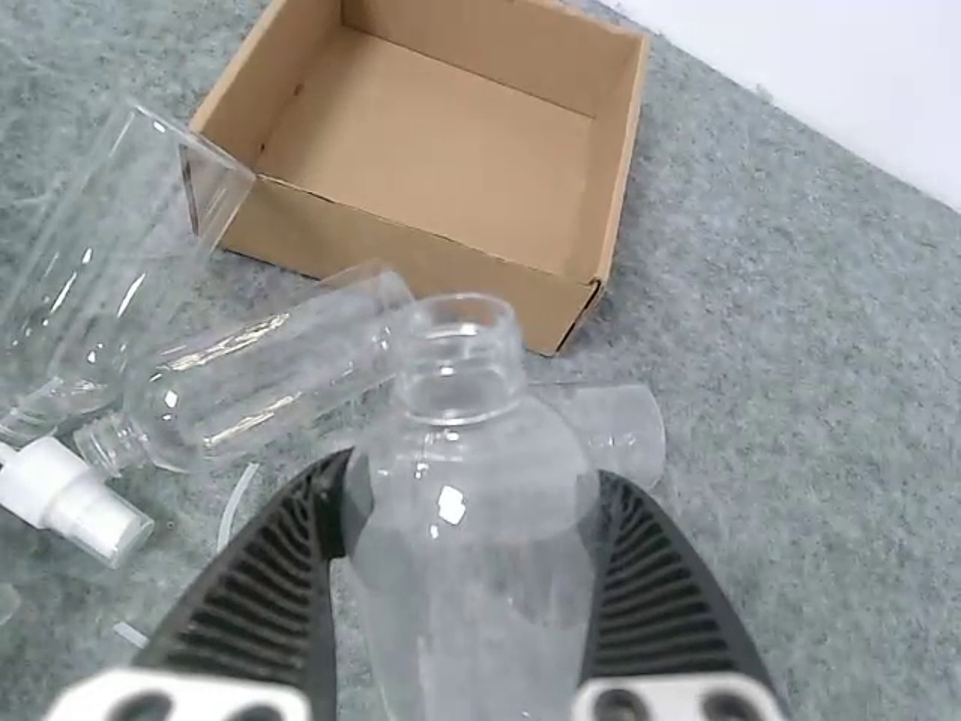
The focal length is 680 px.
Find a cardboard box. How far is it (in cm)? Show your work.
Position in the image: (406, 248)
Opposite edges: (227, 70), (622, 201)
Apparent span = √((622 − 227)² + (201 − 70)²) = 416 px
Actual span ≈ 15.5 cm
Depth = focal length × actual span / apparent span = 680 × 15.5 / 416 = 25.3 cm
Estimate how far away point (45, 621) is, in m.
0.20
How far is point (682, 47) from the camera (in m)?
0.42
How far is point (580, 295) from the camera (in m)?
0.25
